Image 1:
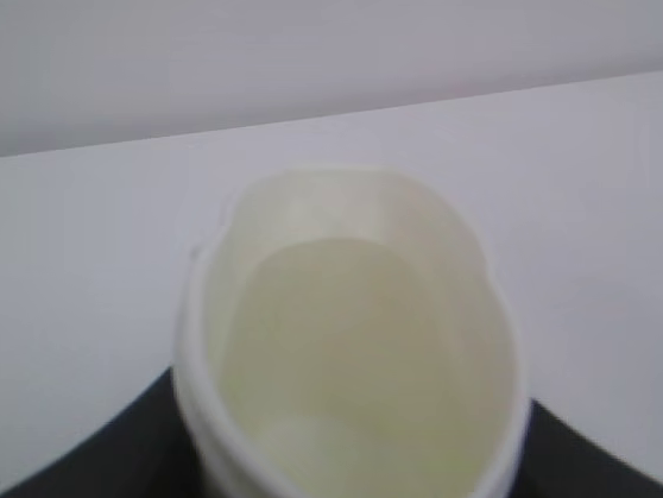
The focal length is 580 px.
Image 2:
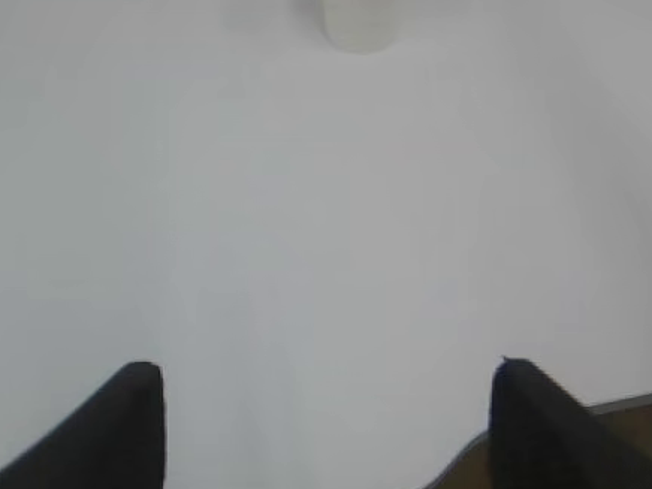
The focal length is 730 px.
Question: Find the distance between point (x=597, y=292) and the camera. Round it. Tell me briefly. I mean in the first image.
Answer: I'd estimate 0.23 m.

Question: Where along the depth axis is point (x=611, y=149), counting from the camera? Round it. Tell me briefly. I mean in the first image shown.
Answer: Point (x=611, y=149) sits about 0.33 m away.

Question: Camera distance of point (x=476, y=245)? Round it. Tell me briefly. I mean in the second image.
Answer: 0.43 m, roughly.

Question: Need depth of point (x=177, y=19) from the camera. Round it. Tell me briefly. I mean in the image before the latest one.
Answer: Looks like 0.29 m.

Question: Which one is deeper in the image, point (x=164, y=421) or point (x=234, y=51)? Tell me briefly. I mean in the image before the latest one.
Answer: Point (x=234, y=51) is the more distant one.

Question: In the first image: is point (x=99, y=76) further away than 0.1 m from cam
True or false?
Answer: true

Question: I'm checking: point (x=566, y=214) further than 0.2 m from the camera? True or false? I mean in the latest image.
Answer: true

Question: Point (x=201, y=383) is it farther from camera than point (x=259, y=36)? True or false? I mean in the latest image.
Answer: false

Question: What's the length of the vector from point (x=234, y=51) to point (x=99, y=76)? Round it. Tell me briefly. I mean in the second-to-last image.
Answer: Estimated: 0.07 m.

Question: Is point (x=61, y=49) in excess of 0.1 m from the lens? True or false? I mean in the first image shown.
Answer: true

